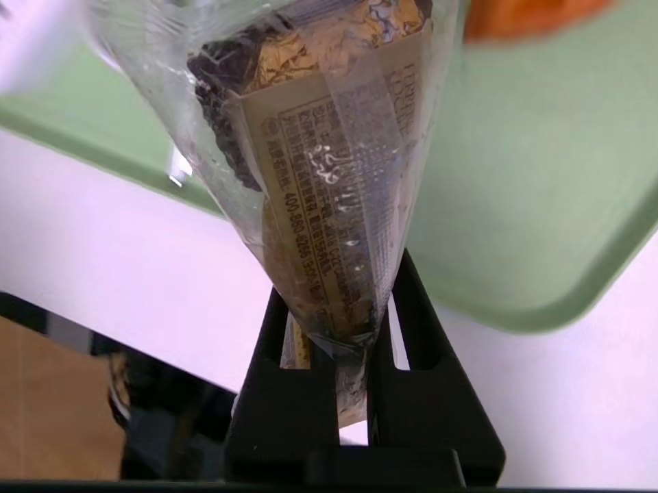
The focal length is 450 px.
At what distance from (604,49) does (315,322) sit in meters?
0.187

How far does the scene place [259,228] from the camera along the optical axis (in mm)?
66

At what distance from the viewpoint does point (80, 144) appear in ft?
0.824

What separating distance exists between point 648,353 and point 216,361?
10.30 inches

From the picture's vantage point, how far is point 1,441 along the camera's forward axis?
148.8 cm

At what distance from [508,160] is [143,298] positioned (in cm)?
24.1

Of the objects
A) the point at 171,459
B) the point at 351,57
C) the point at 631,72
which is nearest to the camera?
the point at 351,57

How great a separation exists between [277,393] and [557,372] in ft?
0.797

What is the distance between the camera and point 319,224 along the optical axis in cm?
6.6

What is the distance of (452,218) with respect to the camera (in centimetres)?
23.4

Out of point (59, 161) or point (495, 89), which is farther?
point (59, 161)

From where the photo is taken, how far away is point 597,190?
0.710 feet

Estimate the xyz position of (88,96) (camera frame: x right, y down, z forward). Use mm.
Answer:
(-135, -84, 239)

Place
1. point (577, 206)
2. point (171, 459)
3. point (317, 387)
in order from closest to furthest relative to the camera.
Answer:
point (317, 387), point (577, 206), point (171, 459)

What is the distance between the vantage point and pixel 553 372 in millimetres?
267

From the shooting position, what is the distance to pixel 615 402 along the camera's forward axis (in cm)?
26.8

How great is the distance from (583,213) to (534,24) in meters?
0.093

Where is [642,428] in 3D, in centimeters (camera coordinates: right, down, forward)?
(18.4, 10.8, 27.3)

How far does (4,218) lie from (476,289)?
0.311 m

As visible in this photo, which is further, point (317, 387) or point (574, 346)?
point (574, 346)

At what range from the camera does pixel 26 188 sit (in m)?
0.277

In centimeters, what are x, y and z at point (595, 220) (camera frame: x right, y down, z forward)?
(12.8, -1.3, 22.3)

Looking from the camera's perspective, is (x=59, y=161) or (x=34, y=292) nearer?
(x=59, y=161)
